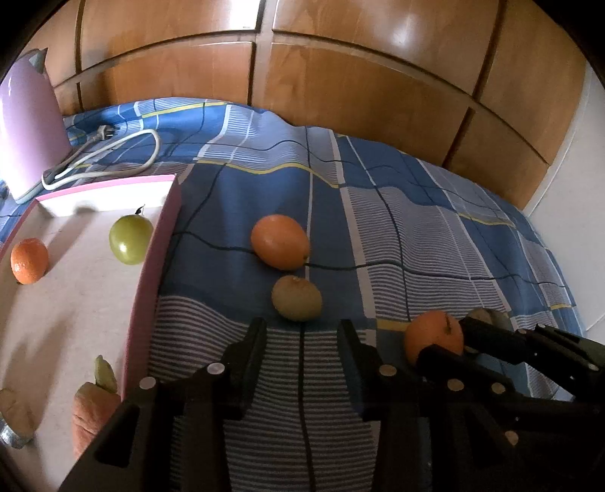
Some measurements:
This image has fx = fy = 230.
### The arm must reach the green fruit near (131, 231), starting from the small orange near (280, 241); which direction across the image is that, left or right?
Left

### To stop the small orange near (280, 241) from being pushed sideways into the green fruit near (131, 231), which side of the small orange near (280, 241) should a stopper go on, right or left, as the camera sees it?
Left

